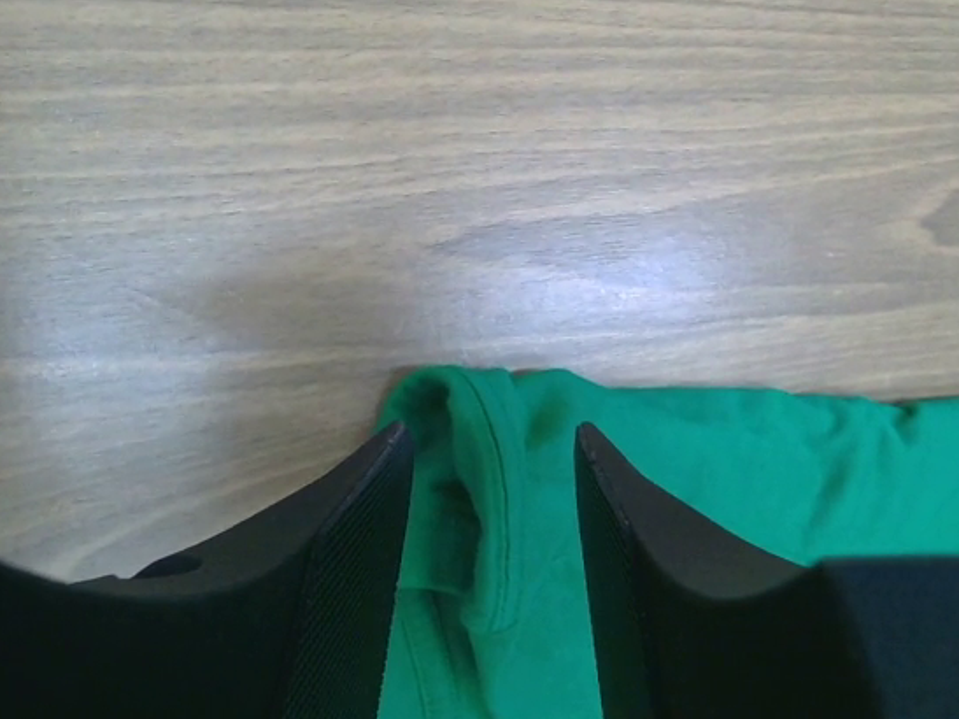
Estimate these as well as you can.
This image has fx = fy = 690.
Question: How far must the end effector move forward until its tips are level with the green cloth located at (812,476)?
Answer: About 3.9 cm

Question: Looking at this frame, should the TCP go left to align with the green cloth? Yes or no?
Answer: No

